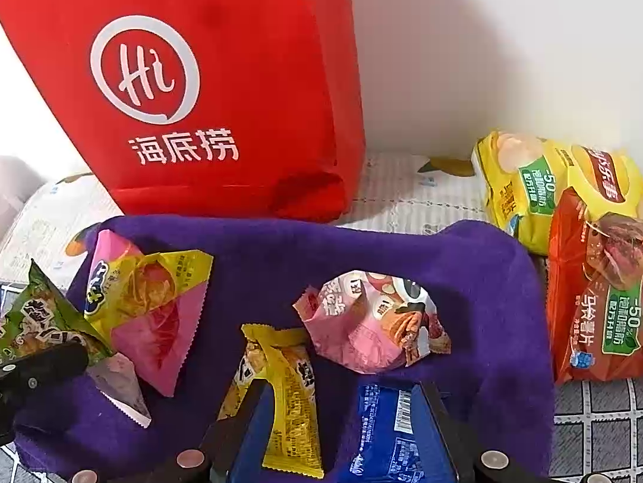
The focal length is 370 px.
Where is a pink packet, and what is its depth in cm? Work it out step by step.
Pixel: (369, 322)
Endpoints: (355, 270), (386, 369)
Size in pixels = √((386 − 355)² + (369 − 270)²) = 104 px
True size ≈ 5.3 cm
Depth = focal length × true size ÷ size in pixels = 370 × 5.3 ÷ 104 = 18.9 cm
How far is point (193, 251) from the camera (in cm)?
24.8
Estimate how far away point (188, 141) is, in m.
0.22
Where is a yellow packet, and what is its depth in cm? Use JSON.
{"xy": [528, 171], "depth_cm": 22.6}
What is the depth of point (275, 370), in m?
0.17
